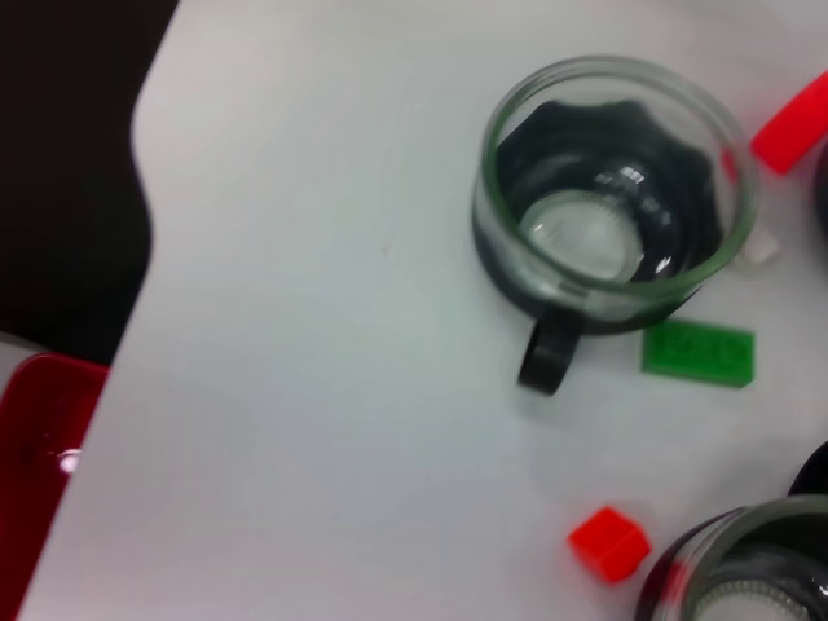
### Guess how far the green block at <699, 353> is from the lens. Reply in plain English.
The camera is 0.250 m from the green block at <699, 353>.

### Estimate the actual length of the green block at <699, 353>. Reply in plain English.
It comes to about 0.035 m.

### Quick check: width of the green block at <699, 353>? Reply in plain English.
0.019 m wide.

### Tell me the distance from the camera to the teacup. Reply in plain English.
The teacup sits about 0.267 m away.

